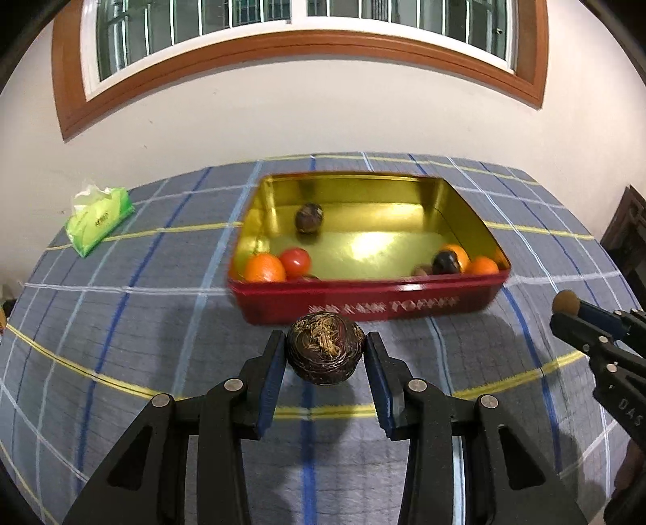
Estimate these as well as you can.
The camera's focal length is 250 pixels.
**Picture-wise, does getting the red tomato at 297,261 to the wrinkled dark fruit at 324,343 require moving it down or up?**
Down.

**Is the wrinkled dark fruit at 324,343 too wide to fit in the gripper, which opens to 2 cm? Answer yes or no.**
Yes.

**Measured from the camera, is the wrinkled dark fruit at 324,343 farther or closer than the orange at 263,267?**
Closer.

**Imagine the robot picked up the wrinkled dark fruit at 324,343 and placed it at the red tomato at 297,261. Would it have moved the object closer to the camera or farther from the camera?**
Farther.

